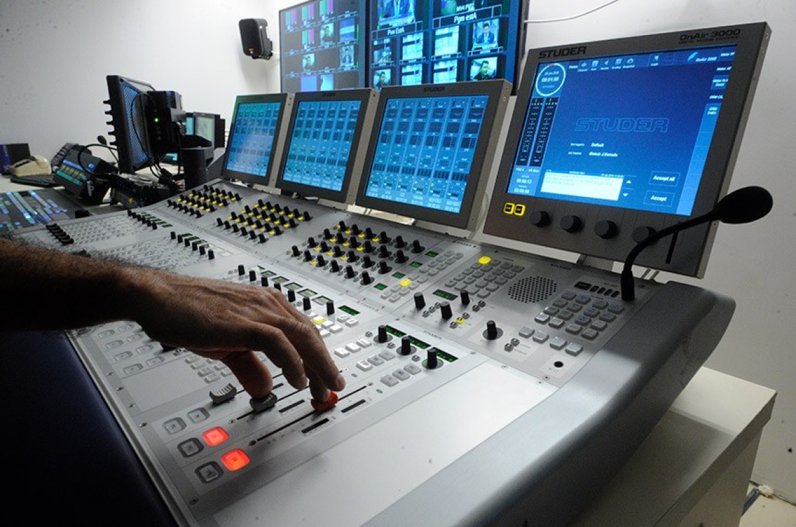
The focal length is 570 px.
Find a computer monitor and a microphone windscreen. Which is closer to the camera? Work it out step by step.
Computer monitor: pixel (627, 142), depth: about 79.7 cm
Microphone windscreen: pixel (744, 205), depth: about 65.9 cm
Depths: 65.9 < 79.7
Closer: microphone windscreen
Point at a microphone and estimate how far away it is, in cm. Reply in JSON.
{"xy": [722, 212], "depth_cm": 67.5}
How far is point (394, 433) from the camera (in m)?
0.579
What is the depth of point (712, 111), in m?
0.736
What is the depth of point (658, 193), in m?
0.766
